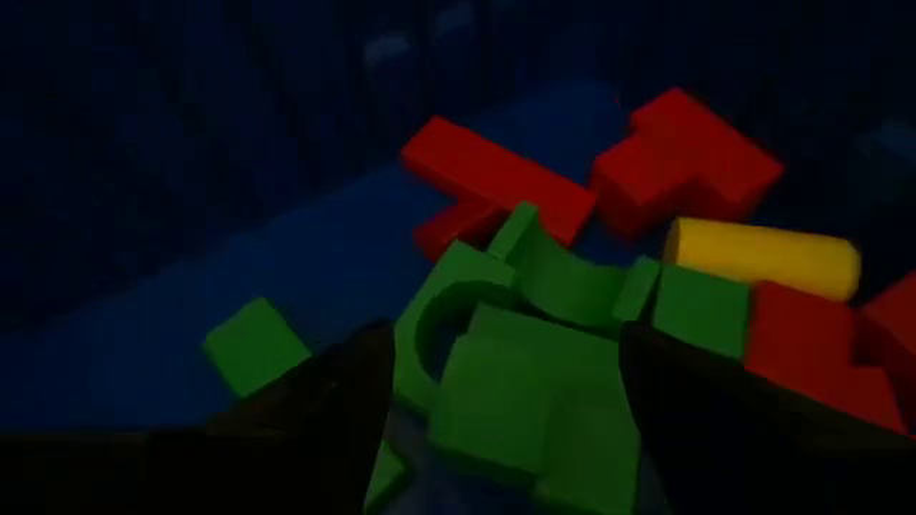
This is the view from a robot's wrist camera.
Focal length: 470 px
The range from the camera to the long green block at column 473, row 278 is 168 mm.
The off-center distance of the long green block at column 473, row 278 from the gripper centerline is 7 mm left.
